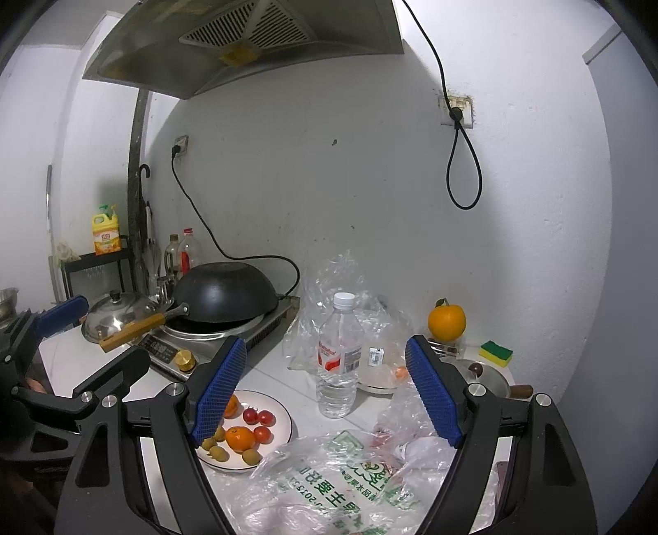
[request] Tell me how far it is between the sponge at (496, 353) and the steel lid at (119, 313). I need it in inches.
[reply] about 43.9 in
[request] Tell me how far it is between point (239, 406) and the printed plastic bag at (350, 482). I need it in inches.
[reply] about 9.2 in
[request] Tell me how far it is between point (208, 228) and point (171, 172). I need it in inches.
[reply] about 13.7 in
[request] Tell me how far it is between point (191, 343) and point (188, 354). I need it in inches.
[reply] about 2.8 in
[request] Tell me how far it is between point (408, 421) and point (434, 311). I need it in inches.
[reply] about 12.6 in
